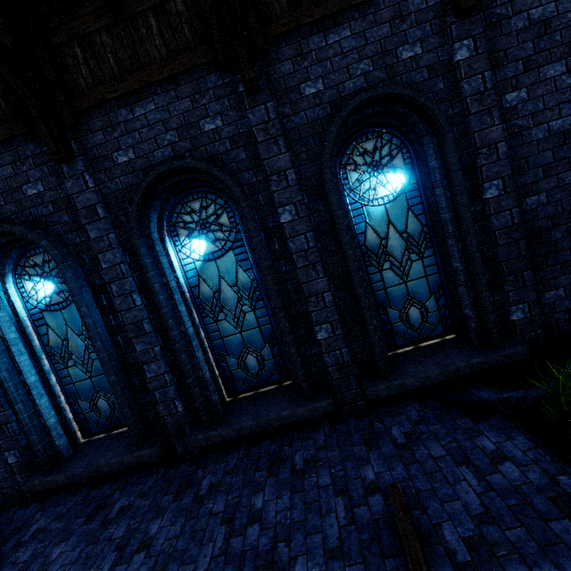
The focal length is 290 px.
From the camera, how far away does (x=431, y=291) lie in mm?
4910

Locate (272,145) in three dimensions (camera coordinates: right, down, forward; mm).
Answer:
(-191, -2059, 4211)

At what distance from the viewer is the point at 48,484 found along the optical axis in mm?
4844

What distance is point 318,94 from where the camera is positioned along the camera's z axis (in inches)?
163

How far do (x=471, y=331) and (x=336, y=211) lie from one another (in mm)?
2948

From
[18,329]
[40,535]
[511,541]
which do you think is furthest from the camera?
[18,329]

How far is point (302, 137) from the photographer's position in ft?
13.9

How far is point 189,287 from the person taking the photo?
5.04 metres

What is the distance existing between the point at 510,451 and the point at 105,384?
6363mm

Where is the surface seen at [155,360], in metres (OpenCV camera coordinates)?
(-2.17, 1.26, 4.78)

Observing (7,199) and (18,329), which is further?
(18,329)

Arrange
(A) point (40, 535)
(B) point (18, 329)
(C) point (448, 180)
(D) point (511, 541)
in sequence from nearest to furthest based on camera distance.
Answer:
(D) point (511, 541) → (C) point (448, 180) → (A) point (40, 535) → (B) point (18, 329)

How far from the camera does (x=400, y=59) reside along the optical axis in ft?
13.3

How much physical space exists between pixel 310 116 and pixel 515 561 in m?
5.36

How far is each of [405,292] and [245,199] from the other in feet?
10.1

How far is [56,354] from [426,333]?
6.77 metres

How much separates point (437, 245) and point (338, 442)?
356 centimetres

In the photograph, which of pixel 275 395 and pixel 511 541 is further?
pixel 275 395

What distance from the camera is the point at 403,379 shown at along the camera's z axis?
437cm

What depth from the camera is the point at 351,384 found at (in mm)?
4727

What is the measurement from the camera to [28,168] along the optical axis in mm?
4441

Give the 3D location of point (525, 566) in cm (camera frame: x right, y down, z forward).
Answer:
(197, 231, 235)
